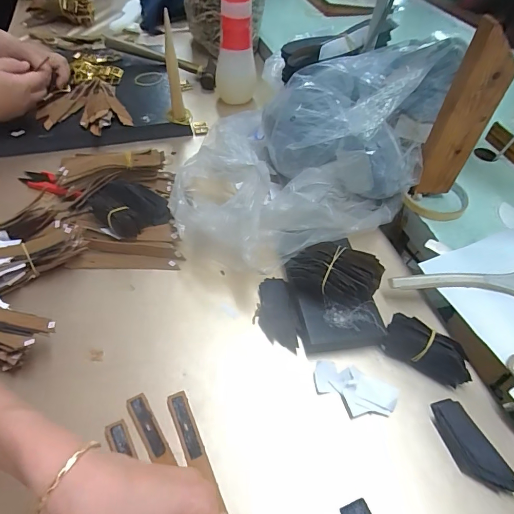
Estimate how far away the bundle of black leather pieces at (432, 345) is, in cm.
36.6
